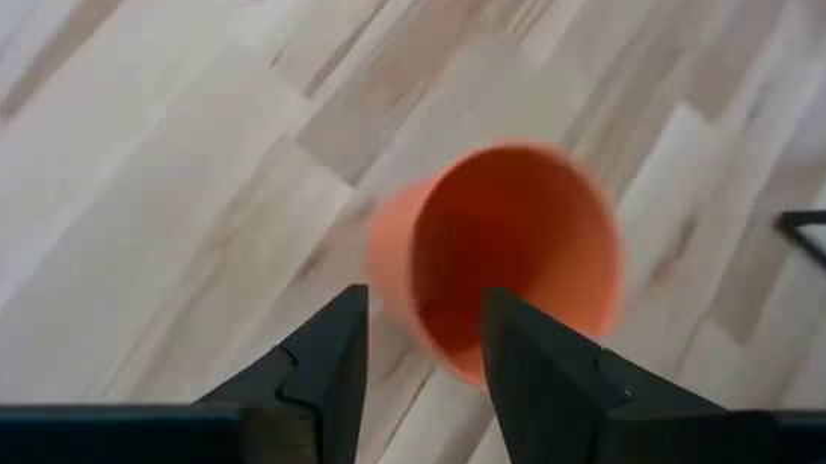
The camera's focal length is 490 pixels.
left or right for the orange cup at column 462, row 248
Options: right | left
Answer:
right
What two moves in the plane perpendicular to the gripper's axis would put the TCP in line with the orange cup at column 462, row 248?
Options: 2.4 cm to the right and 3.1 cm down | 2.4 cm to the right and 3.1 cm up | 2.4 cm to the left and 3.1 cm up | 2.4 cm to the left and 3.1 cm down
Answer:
2.4 cm to the right and 3.1 cm down
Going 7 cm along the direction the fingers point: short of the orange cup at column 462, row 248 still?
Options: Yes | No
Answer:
Yes
